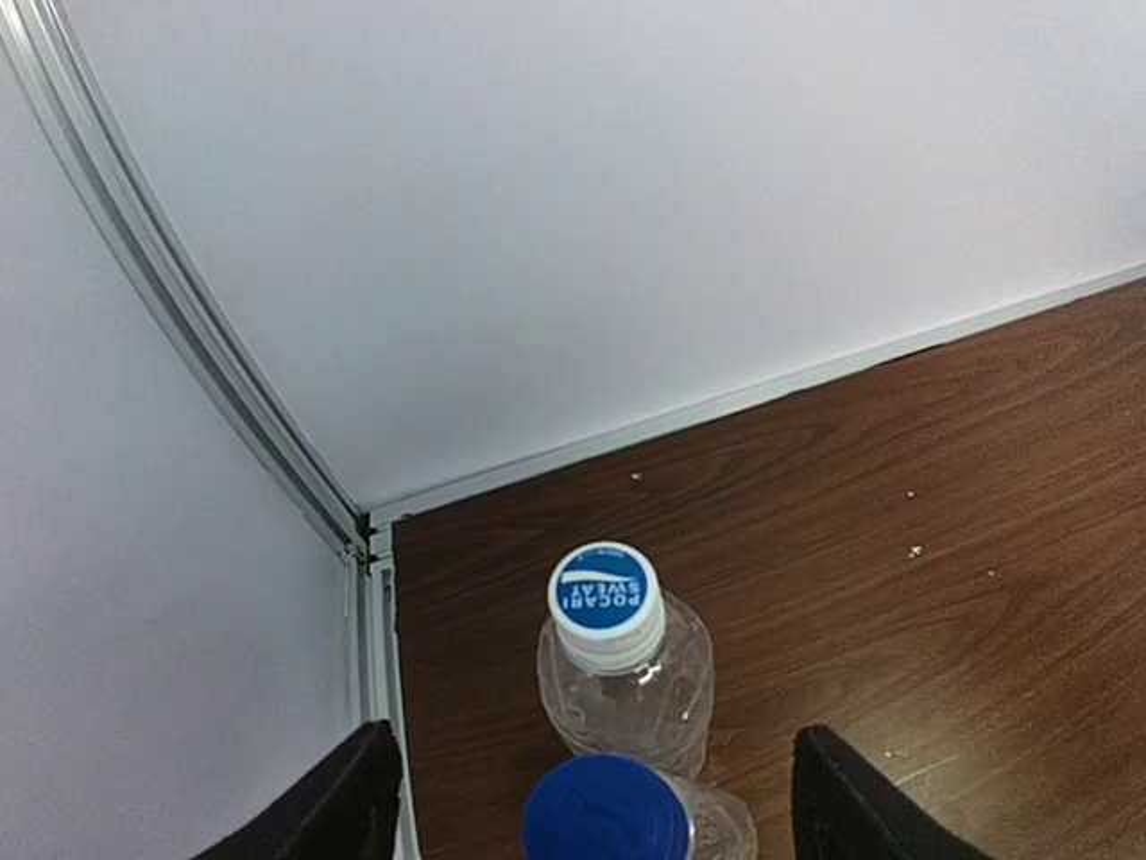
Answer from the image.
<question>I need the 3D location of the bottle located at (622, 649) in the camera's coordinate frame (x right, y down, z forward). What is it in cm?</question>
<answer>(0.9, 5.3, 15.4)</answer>
